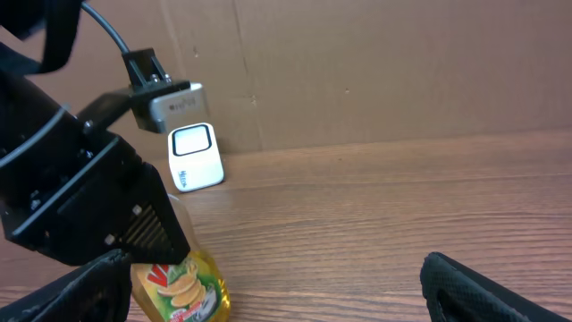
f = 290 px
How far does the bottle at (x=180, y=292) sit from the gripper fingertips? 15.7 centimetres
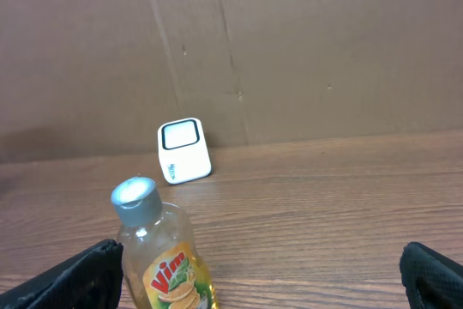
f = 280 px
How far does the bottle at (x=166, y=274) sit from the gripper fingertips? 15.4 centimetres
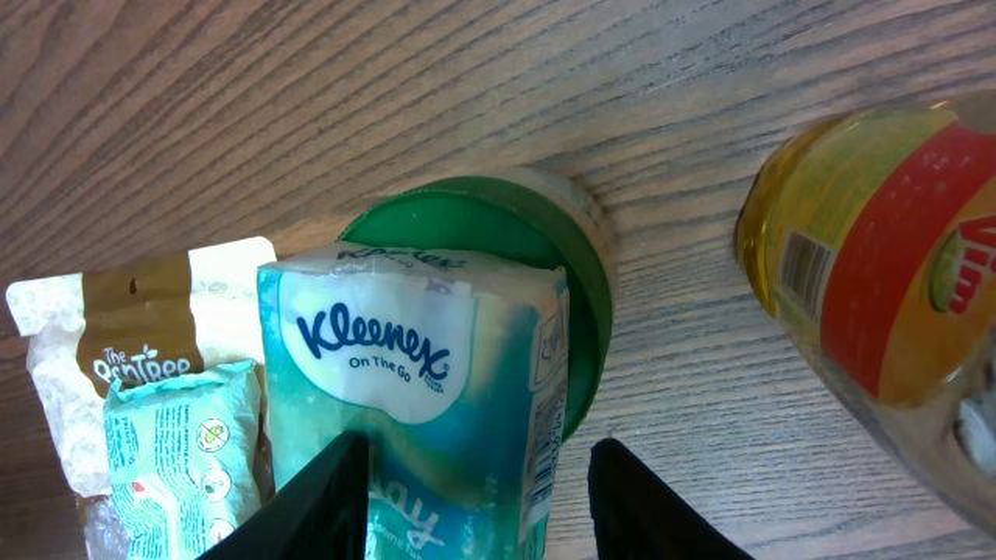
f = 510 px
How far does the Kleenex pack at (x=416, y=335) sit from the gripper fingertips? 3.1 centimetres
